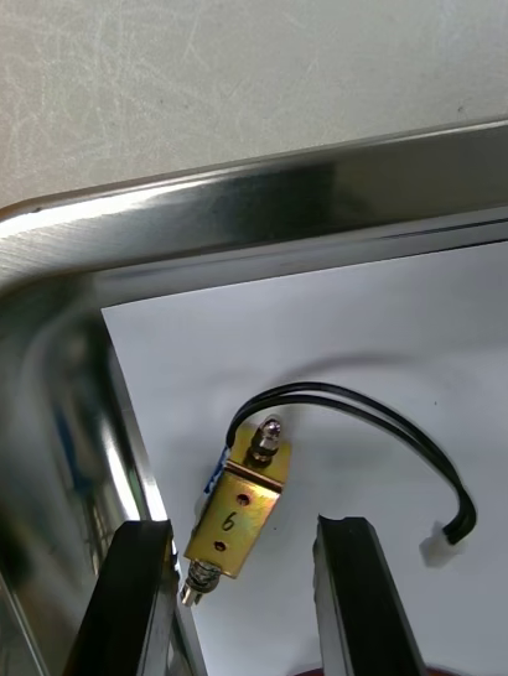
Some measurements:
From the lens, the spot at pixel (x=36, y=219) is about 0.071 m away.
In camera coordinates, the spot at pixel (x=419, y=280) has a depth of 0.102 m.
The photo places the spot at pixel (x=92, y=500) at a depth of 0.114 m.
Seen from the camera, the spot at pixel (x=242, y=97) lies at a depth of 0.092 m.
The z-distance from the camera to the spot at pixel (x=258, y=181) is 0.068 m.
